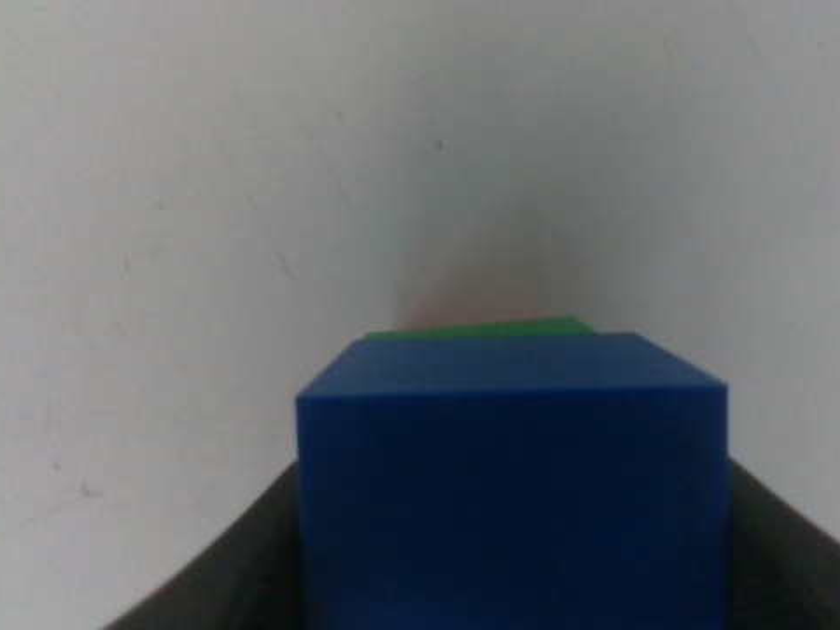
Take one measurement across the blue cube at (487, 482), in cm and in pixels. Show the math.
Real span ≈ 5.3 cm
Edges: (300, 482), (727, 482)
Span in the image = 727 − 300 = 427 px
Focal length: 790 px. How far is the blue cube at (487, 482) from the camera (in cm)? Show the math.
Distance from the camera = focal length × real span ÷ span in the image = 790 × 5.3 ÷ 427 = 9.8 cm
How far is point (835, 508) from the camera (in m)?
0.248
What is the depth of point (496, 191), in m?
0.233
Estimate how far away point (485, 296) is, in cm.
23.6
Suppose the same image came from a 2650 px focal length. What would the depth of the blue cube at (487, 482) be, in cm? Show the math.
Distance from the camera = focal length × real span ÷ span in the image = 2650 × 5.3 ÷ 427 = 32.9 cm
